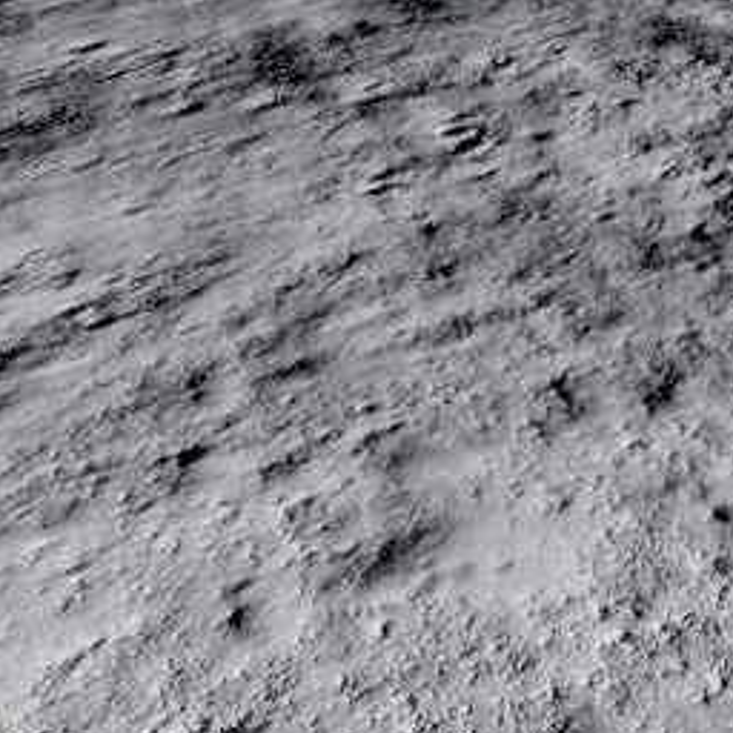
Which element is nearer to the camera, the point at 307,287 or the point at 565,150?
the point at 307,287

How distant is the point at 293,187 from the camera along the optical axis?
59.3 ft

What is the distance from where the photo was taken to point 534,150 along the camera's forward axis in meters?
19.3

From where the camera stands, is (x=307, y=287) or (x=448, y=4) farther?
(x=448, y=4)

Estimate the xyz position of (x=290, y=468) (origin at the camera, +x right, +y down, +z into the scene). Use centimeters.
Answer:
(-74, 102, 898)

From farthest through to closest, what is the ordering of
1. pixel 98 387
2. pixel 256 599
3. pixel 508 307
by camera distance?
pixel 508 307 → pixel 98 387 → pixel 256 599

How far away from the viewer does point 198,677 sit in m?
6.28

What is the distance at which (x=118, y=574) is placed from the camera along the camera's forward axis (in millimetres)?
7537

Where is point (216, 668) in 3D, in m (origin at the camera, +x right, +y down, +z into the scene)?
(-1.05, 2.14, 6.35)

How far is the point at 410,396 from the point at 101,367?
405 centimetres

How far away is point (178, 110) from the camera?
77.2 ft

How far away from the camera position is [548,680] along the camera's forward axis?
5.96m

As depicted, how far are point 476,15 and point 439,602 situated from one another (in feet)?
90.4

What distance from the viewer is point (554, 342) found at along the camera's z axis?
11303mm

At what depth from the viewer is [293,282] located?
1377cm

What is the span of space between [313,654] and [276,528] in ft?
5.78

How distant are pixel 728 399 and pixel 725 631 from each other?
403 cm

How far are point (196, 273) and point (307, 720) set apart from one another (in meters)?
9.56

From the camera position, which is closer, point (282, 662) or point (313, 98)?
point (282, 662)

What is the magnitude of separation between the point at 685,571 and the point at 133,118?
64.6 feet

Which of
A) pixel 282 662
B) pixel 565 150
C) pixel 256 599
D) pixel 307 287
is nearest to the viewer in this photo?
pixel 282 662

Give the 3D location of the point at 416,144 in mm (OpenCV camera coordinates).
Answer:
(1095, -4686, 19991)

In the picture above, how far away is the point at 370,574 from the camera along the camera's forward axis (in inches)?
285
